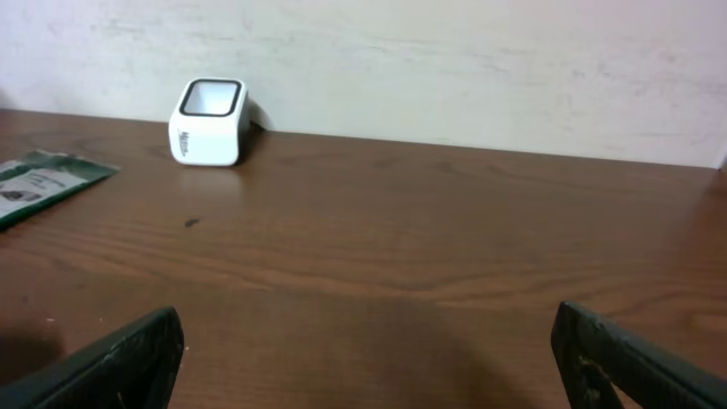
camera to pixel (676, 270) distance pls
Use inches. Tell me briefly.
From where the picture was taken, pixel (676, 270) is about 14.4 inches away.
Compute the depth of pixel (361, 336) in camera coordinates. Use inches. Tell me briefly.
Seen from the camera, pixel (361, 336) lies at a depth of 11.0 inches.
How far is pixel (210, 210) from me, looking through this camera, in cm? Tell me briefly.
Pixel (210, 210) has a depth from the camera of 40.7 centimeters.
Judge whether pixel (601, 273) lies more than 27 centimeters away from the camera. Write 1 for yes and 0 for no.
1
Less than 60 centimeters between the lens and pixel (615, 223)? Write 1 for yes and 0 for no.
1
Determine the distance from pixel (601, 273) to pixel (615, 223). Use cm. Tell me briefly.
Pixel (601, 273) and pixel (615, 223) sit about 11.1 centimeters from each other.
